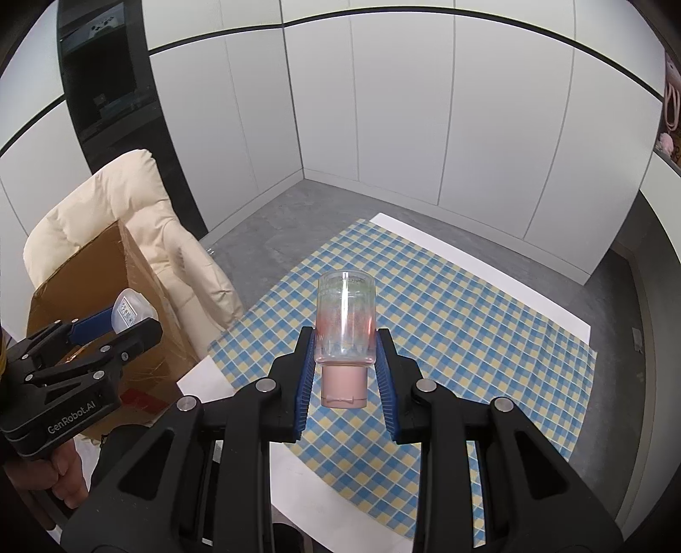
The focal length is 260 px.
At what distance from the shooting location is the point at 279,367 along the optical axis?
0.289ft

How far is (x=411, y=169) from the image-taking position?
118.3 centimetres

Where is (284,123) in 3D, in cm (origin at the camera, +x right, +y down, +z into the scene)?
(-32.9, -83.2, 132.2)

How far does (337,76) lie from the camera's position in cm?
103.1

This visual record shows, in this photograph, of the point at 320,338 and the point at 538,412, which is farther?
the point at 538,412

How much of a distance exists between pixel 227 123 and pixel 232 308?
1047 millimetres

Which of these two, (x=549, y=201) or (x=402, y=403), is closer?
(x=402, y=403)

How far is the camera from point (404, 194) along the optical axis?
4.297 feet

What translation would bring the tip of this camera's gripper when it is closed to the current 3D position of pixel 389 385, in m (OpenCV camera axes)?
(0.015, 0.002, -0.051)

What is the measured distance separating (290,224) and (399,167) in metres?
0.625

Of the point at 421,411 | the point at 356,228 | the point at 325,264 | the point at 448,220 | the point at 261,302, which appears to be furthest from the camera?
the point at 448,220

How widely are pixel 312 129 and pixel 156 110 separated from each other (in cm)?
88.0

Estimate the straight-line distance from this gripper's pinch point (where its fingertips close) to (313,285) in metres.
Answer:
0.333

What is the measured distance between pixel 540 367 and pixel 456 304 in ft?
0.624

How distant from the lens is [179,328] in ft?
1.318

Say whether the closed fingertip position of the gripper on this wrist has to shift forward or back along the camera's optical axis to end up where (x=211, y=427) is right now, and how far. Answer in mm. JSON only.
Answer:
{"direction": "back", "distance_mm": 71}

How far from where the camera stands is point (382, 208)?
1.368m

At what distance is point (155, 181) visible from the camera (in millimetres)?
521

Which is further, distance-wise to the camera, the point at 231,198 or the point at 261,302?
the point at 231,198

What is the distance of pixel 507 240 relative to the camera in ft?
3.580

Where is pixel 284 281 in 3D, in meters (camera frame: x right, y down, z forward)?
(-0.103, 0.024, 0.470)

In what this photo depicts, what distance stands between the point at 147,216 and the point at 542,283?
150.0cm

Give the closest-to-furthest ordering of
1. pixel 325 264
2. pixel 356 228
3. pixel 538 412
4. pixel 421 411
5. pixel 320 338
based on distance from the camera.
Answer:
pixel 421 411 < pixel 320 338 < pixel 538 412 < pixel 325 264 < pixel 356 228

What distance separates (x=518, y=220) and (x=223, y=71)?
1.518 metres

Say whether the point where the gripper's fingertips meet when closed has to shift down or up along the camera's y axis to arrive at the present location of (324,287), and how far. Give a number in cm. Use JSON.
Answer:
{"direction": "up", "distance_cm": 2.7}

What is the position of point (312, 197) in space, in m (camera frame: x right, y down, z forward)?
(-0.173, -0.418, 1.494)

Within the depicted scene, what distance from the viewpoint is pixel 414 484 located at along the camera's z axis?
0.231 m
